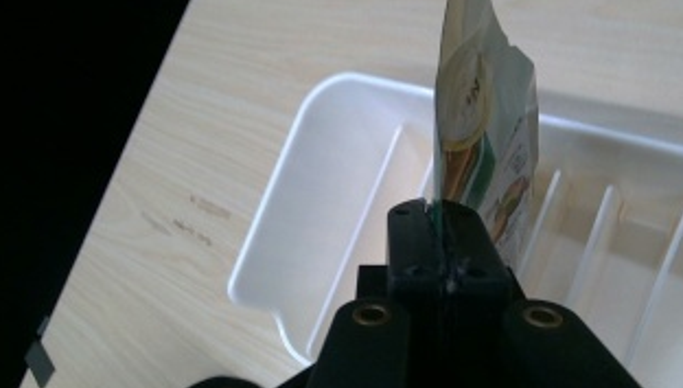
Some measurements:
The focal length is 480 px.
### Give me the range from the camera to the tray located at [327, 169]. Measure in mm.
about 255 millimeters

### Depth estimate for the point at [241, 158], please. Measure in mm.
about 382 millimeters

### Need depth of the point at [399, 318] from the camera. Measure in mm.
about 68 millimeters

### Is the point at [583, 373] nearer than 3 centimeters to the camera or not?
no

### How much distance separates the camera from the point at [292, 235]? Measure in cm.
about 25.0 centimeters

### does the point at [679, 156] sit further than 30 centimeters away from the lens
no

